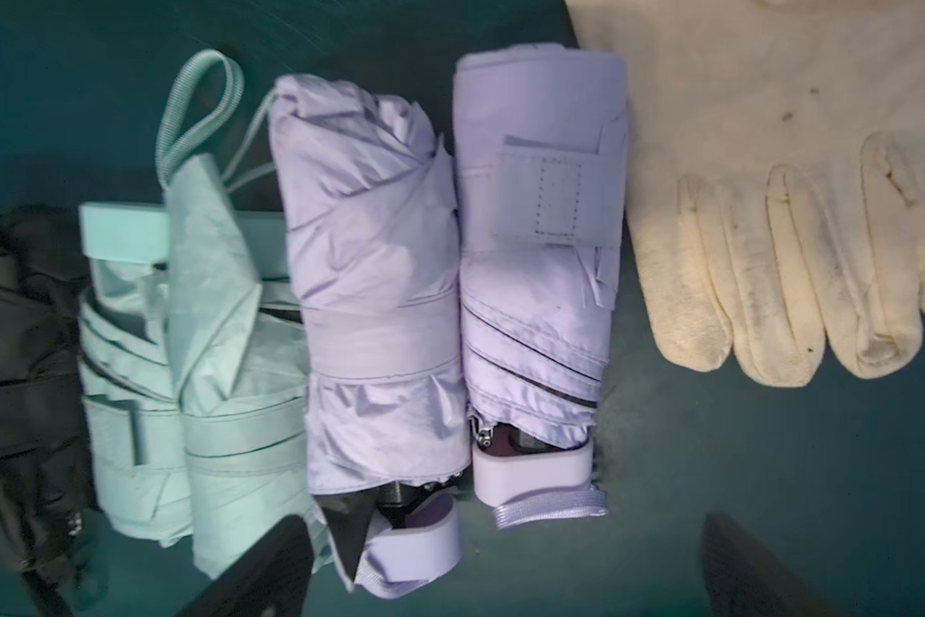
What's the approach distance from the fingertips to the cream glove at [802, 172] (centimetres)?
12.0 centimetres.

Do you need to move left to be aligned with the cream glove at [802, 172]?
no

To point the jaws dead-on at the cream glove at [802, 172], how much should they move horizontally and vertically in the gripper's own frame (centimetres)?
Right: 12.4 centimetres / up: 5.4 centimetres.

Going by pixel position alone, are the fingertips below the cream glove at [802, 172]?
Yes.

